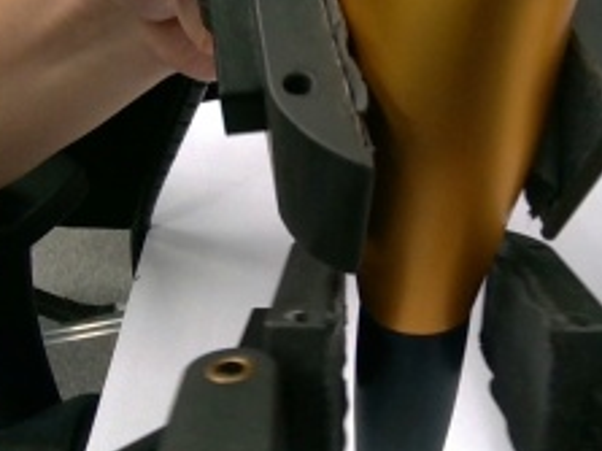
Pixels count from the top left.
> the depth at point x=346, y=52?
About 7.9 centimeters from the camera.
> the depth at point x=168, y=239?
About 33.4 centimeters from the camera.
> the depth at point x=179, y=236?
About 33.3 centimeters from the camera.
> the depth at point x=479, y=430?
About 19.5 centimeters from the camera.
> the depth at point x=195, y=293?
About 29.1 centimeters from the camera.
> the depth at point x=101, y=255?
About 149.7 centimeters from the camera.
